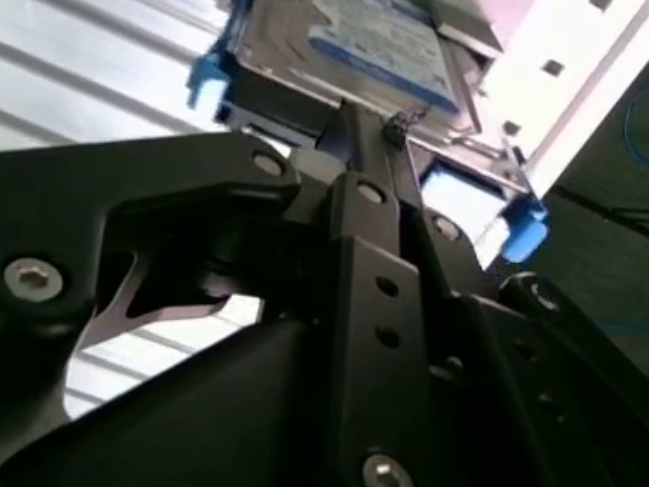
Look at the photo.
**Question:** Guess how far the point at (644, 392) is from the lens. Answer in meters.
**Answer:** 0.108

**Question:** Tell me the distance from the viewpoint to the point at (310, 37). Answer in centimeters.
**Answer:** 22.7

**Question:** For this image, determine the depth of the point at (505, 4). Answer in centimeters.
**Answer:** 32.9

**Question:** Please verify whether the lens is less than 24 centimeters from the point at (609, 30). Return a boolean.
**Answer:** False

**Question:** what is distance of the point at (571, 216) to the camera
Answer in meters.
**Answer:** 1.376

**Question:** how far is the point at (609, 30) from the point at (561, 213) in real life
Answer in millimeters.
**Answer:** 1080

